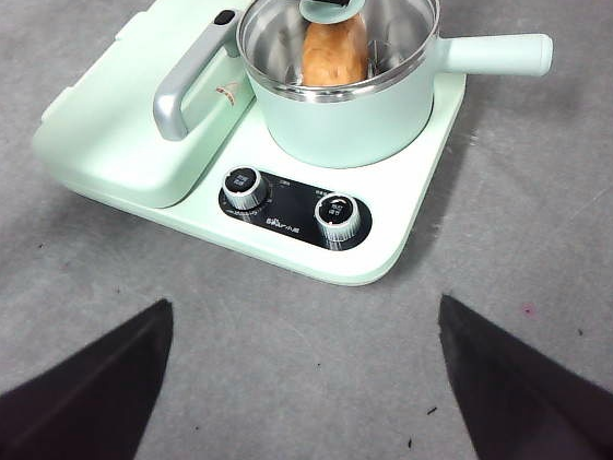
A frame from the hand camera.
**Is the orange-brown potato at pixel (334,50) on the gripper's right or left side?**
right

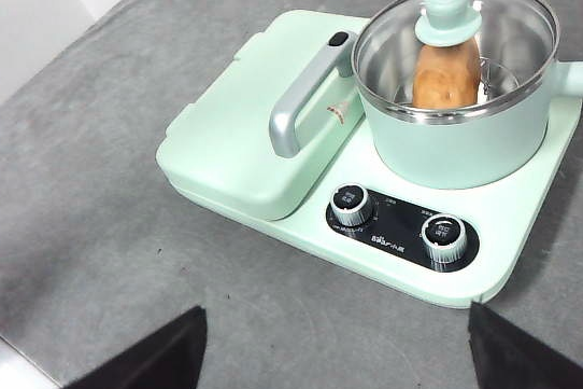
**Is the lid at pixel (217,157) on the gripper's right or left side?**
left

